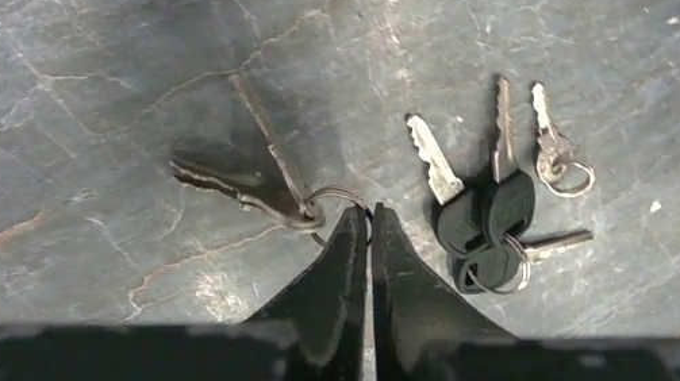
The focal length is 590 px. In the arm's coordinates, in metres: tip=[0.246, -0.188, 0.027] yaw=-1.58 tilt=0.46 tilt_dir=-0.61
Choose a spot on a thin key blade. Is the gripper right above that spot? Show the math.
Thin key blade: pixel (446, 185)
Where the gripper would land: (351, 177)
Gap right in the image ≈ 0.028 m
Gap up in the image ≈ -0.007 m
Image right, in the arm's axes = (cos(yaw), sin(yaw)) = (cos(-1.58), sin(-1.58)) = (-0.009, -1.000)
Image up, in the arm's axes = (-sin(yaw), cos(yaw)) = (1.000, -0.009)
Move = gap right * image right + gap up * image up = 0.028 * (-0.009, -1.000) + (-0.007) * (1.000, -0.009) = (-0.007, -0.028) m
Target = tip + move = (0.246, -0.188) + (-0.007, -0.028) = (0.239, -0.216) m
Length of the move = sqrt((-0.007)^2 + (-0.028)^2) = 0.029 m
Lined up (within 0.02 m)? 0.029 >= 0.02, so no
